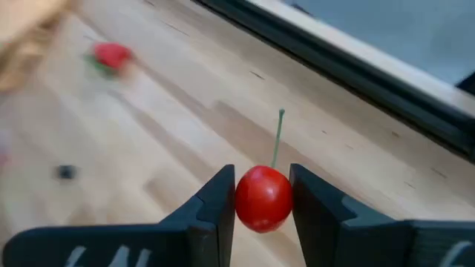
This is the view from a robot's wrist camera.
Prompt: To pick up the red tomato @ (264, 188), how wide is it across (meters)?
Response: The red tomato @ (264, 188): about 0.022m.

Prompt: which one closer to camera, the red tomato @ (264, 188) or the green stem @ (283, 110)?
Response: The red tomato, by the look of it.

